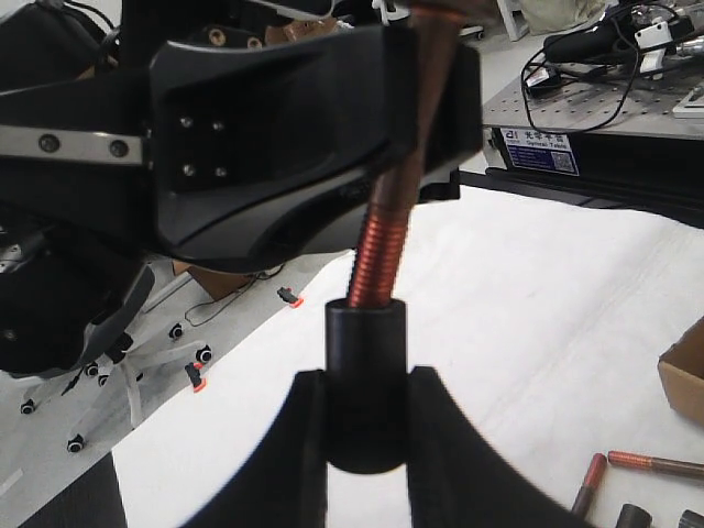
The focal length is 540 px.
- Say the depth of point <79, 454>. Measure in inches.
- The depth is 83.3in.
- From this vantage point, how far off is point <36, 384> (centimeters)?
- The camera is 283.1cm from point <36, 384>.
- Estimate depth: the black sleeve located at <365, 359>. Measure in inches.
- The black sleeve located at <365, 359> sits about 4.2in away.
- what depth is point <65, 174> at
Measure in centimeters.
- The camera is 13.6cm from point <65, 174>.
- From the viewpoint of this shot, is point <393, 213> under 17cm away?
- Yes
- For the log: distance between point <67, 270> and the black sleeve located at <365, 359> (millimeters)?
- It comes to 152mm.
